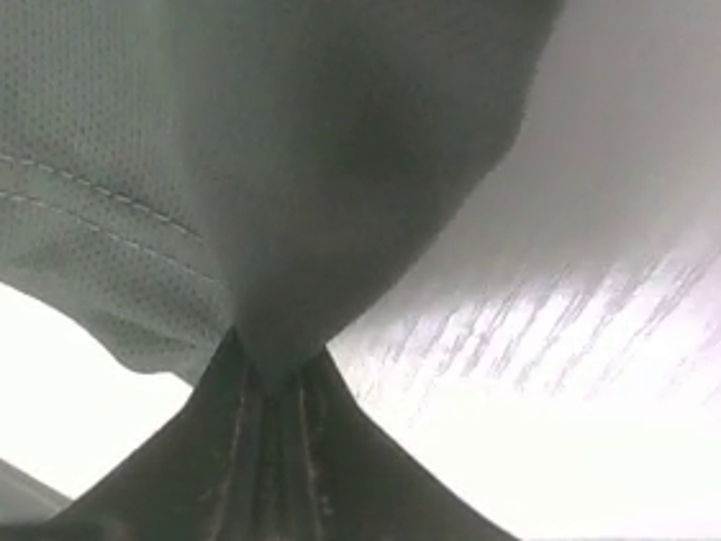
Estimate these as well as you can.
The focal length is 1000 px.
depth diff pixel (406,129) - pixel (304,521)	4.7 centimeters
deeper object, pixel (152,152) vs pixel (275,503)	pixel (152,152)
viewer distance to pixel (478,314)	15.5 centimeters
pixel (694,416) z-depth	15.3 centimeters
true distance pixel (275,503) to pixel (152,152)	6.8 centimeters
pixel (504,165) camera distance	13.8 centimeters
